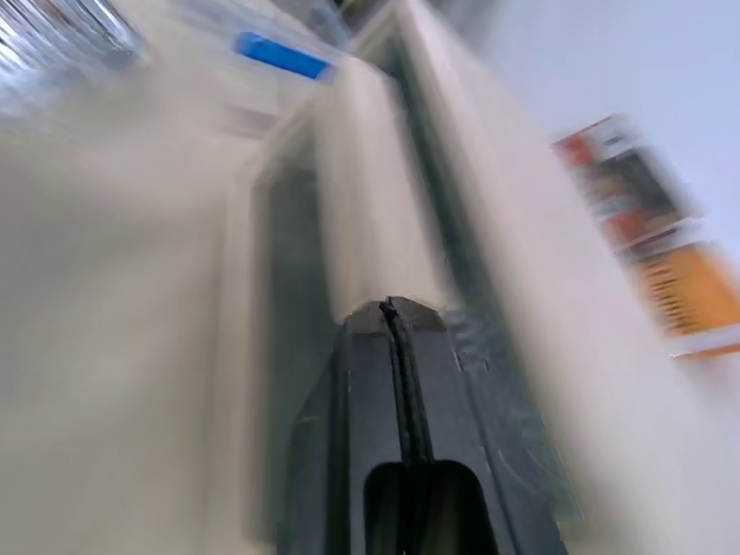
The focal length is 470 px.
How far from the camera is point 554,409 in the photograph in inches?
3.95

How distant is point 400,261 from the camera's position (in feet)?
0.376

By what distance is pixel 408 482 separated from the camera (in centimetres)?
5.9

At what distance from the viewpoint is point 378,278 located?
10.9 centimetres

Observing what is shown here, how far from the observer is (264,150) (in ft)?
0.895

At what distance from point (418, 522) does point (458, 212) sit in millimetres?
95

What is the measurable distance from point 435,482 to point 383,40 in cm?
20.7

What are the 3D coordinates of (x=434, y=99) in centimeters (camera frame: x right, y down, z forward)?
(2.3, -6.4, 16.7)

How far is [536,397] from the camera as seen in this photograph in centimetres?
10.3

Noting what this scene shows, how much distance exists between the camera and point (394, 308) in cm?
8.3

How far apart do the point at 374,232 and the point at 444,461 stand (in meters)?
0.069

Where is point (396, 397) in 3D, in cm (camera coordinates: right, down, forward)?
(0.4, 1.7, 6.5)

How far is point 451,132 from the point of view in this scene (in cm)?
15.4

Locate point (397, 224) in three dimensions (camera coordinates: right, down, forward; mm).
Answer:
(7, -14, 125)

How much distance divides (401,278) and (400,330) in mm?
37

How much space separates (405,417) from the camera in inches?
2.47

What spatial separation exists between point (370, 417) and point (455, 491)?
1.4cm
